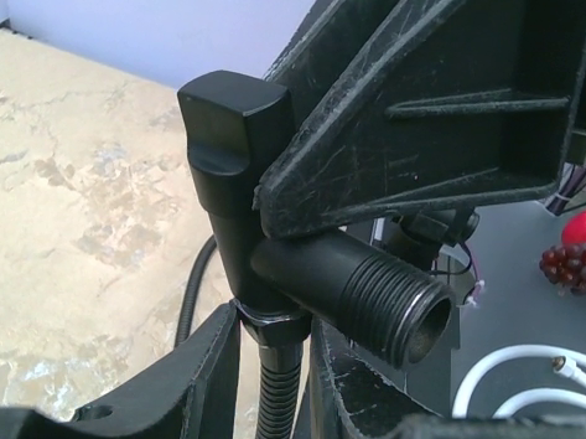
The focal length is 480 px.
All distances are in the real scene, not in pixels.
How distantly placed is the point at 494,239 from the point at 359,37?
65.8 centimetres

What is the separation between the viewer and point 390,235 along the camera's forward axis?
0.642 metres

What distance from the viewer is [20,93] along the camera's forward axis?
732 millimetres

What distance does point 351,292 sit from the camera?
9.6 centimetres

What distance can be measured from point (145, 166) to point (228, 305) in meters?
0.578

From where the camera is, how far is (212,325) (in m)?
0.118

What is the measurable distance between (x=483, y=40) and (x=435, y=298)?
0.065 metres

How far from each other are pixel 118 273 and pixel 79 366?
116 millimetres

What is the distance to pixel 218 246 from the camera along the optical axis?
0.120 meters

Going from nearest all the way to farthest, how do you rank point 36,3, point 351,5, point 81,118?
point 351,5, point 81,118, point 36,3

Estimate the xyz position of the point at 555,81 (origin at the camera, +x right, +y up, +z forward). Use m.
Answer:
(0.064, 0.034, 0.117)

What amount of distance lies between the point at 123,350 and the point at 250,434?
0.488ft

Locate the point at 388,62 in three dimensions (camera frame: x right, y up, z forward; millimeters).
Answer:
(20, 32, 101)

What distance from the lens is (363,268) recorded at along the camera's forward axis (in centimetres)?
9.6

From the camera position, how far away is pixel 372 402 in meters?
0.075

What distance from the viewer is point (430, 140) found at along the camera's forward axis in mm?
116

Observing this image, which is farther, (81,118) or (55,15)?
(55,15)

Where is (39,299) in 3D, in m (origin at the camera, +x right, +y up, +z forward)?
(-0.258, -0.081, 0.489)

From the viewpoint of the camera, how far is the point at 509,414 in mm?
492

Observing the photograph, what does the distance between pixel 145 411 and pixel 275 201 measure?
0.047 meters

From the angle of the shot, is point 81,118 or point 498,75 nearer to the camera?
point 498,75

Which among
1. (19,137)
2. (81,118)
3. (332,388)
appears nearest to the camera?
(332,388)

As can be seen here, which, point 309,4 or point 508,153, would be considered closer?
point 508,153
